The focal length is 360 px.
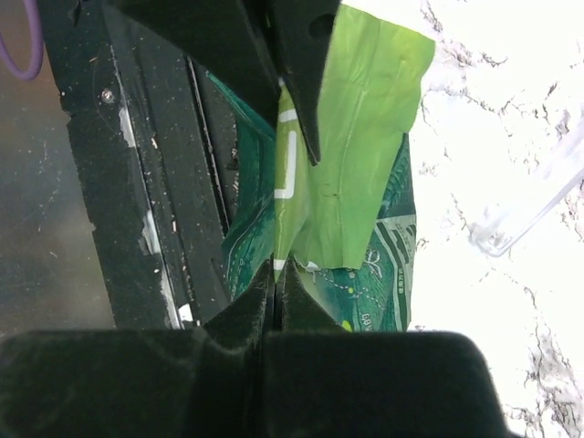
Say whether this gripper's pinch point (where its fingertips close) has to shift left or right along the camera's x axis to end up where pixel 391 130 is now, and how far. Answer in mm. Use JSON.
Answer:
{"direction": "right", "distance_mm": 57}

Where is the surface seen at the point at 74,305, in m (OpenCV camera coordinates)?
(-0.208, 0.080, 0.336)

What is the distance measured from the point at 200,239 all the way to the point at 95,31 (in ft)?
0.682

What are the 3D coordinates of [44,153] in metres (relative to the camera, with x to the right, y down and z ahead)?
(-0.233, -0.063, 0.330)

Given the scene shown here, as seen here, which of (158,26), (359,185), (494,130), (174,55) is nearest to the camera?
(158,26)

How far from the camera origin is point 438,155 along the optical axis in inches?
11.20

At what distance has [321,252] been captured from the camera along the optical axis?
0.166 m

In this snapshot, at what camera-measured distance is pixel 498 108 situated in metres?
0.276

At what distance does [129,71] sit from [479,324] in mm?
368

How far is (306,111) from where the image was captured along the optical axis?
12.8 cm

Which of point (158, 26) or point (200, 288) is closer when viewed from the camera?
point (158, 26)

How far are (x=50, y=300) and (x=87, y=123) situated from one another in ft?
0.562

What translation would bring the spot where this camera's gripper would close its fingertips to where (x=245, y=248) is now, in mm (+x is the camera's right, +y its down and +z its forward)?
(-18, -6, 29)

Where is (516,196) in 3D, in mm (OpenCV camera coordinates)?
(174, -19, 278)

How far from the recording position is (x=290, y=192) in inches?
4.65

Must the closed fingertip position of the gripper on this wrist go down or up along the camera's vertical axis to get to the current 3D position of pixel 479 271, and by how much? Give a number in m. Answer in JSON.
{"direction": "down", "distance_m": 0.021}

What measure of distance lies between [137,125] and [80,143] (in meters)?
0.057

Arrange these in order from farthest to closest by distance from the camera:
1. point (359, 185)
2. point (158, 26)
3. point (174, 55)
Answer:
point (174, 55), point (359, 185), point (158, 26)

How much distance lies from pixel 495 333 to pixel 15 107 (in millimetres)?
469

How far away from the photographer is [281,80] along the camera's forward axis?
4.53 inches

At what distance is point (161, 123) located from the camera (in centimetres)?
31.6

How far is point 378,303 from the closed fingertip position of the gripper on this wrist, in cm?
6.7

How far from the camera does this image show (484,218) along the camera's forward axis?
282mm

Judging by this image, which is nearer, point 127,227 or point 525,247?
point 525,247

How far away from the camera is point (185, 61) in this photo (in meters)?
0.312

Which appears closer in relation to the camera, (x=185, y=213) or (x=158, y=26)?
(x=158, y=26)

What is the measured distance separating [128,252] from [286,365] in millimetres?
328
